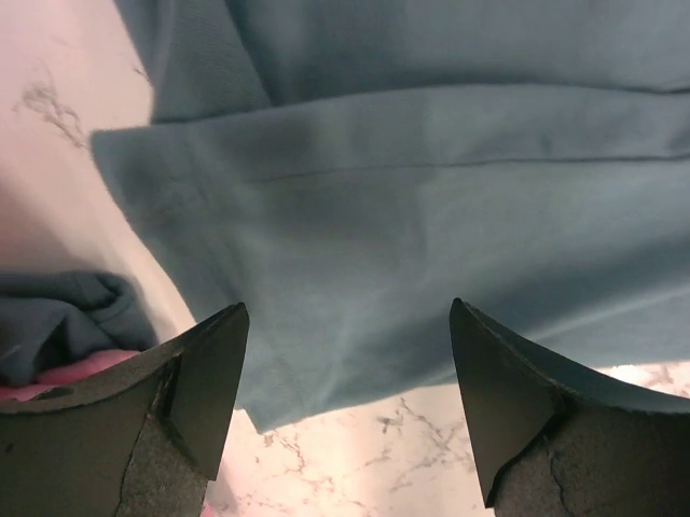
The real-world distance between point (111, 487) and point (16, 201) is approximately six inches.
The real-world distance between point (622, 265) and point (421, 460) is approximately six inches.
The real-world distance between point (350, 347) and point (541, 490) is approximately five inches.
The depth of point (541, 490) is three inches.
